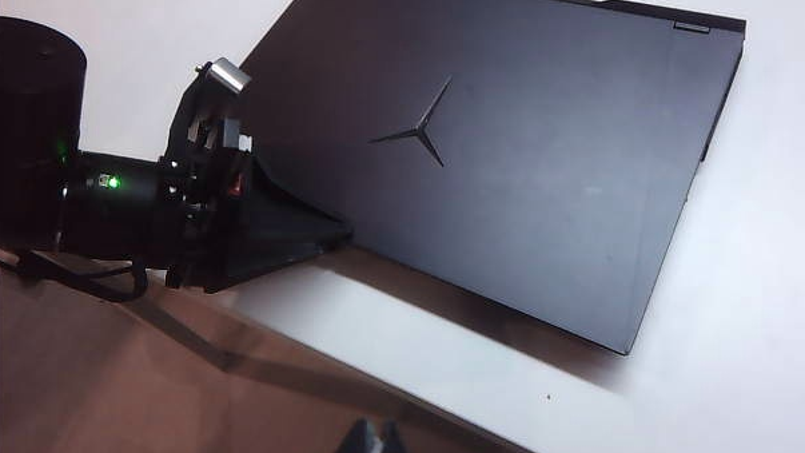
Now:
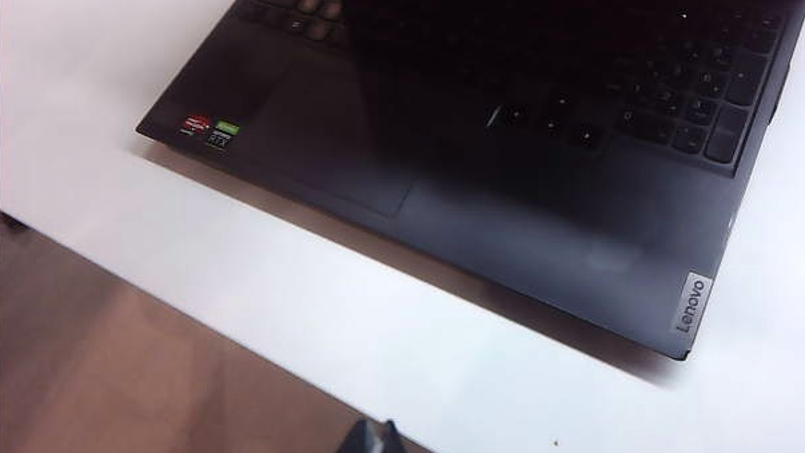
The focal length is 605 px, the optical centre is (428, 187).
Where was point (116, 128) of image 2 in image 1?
hidden
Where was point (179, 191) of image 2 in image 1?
hidden
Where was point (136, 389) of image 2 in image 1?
[144, 436]
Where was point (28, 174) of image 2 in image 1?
hidden
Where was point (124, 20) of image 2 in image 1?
[164, 70]
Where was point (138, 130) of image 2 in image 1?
hidden
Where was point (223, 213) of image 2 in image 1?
hidden
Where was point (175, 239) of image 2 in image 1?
hidden
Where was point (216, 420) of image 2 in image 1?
out of view
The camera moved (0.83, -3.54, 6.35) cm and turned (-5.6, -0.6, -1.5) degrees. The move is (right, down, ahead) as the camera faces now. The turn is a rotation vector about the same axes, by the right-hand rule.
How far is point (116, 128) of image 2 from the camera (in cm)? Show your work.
Match in image 1: hidden, so can't triangulate
Depth ≈ 43.5 cm
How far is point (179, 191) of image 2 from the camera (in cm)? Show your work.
Match in image 1: hidden, so can't triangulate
Depth ≈ 39.8 cm
